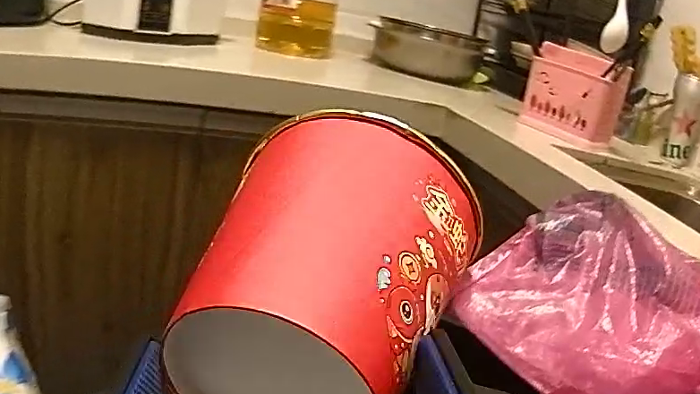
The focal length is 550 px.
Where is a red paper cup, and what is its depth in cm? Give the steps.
Pixel: (344, 241)
Opposite edges: (218, 231), (420, 337)
Span in the image = √((420 - 218)² + (337 - 231)²) = 228 px
Actual span ≈ 5.0 cm
Distance = focal length · actual span / span in the image = 550 · 5.0 / 228 = 12.1 cm
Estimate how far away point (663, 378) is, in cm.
12.6
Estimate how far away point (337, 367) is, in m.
0.10
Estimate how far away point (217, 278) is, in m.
0.11
